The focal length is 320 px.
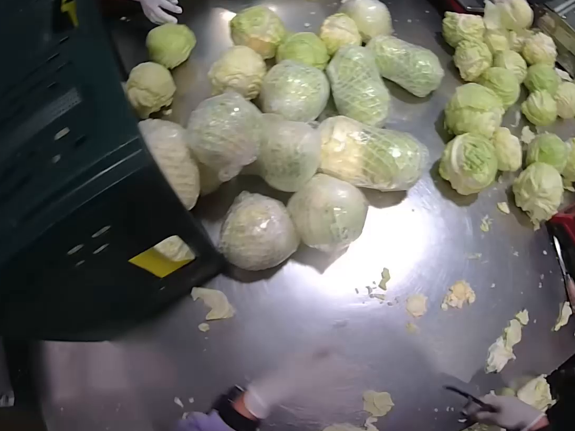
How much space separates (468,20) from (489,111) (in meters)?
0.328

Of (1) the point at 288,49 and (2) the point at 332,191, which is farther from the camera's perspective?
(1) the point at 288,49

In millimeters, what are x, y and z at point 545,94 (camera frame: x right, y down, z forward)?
(675, -298, 601)

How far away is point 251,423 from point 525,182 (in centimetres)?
66.1

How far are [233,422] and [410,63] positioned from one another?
737mm

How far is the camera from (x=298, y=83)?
0.544m

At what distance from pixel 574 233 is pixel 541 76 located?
49.3 cm

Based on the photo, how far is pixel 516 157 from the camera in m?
0.566

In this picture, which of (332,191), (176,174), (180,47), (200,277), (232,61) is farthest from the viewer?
(180,47)

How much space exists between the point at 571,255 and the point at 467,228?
0.290 meters

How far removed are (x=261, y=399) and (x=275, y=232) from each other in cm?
24.1

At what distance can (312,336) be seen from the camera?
518 millimetres

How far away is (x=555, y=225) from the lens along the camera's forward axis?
547 millimetres

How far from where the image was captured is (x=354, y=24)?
641mm

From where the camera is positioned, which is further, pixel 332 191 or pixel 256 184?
pixel 256 184

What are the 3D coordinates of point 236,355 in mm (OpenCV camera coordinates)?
(-88, 239, 507)

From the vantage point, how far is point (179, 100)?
76.2 centimetres

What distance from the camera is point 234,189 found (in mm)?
623

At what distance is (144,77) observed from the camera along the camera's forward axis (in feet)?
1.934

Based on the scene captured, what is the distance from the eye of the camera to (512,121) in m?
0.692

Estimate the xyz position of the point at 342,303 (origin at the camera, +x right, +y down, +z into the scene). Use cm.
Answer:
(9.2, 15.3, 53.9)

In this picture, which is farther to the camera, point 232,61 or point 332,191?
point 232,61

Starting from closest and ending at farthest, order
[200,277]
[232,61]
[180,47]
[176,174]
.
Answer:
[176,174] → [200,277] → [232,61] → [180,47]
